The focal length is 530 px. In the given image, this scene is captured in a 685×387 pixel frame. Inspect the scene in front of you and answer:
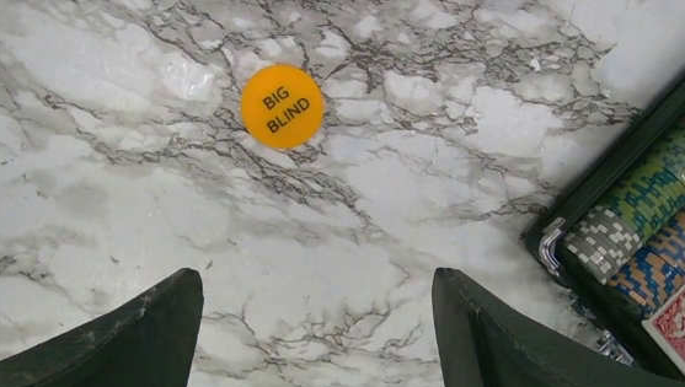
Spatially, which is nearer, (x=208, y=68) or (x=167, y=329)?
(x=167, y=329)

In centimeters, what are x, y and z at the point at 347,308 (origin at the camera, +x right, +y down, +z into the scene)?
(0.3, 7.6, 34.5)

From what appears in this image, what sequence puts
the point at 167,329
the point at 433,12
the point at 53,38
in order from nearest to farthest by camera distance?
1. the point at 167,329
2. the point at 53,38
3. the point at 433,12

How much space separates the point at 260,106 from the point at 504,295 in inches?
8.14

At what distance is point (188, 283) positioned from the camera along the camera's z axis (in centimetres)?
13.6

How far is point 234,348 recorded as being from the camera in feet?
1.104

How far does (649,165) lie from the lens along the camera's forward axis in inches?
12.86

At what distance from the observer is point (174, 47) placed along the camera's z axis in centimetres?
30.4

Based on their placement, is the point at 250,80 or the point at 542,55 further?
the point at 542,55

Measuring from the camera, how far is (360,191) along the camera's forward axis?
33.5cm

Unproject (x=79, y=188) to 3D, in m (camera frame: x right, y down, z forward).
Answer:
(-0.152, -0.003, 0.307)

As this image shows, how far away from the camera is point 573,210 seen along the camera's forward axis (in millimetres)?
329

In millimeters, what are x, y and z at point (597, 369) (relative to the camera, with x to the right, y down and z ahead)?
(37, 26, 77)

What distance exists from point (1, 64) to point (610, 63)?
1.205ft

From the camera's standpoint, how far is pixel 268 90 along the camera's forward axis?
1.026ft

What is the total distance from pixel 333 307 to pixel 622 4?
0.893 feet

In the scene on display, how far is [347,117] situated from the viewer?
0.327 m

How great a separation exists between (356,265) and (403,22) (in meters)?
0.153

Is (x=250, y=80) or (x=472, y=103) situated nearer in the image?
(x=250, y=80)

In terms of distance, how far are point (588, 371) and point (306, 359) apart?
29.0cm

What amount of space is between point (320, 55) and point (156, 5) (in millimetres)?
95

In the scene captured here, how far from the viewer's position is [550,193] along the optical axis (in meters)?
0.357

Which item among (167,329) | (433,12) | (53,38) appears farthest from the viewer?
(433,12)
